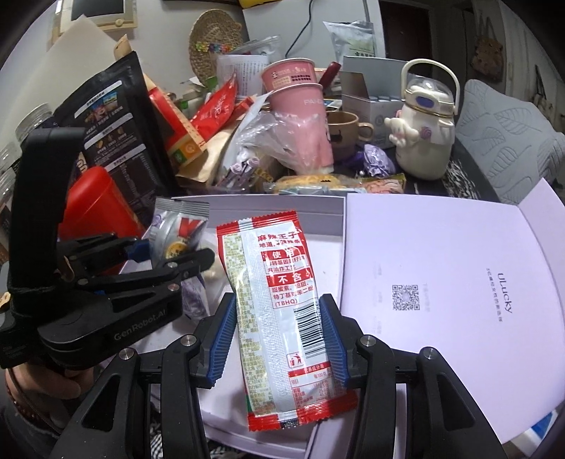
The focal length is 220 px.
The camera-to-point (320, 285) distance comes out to 21 cm.
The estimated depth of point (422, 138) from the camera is 23 cm.
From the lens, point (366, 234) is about 16 cm away.
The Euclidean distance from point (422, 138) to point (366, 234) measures 20 cm.
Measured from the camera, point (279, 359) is 10 cm away.
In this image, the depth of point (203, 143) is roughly 27 cm.
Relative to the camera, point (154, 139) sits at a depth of 23 cm.
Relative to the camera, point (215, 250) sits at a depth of 25 cm.
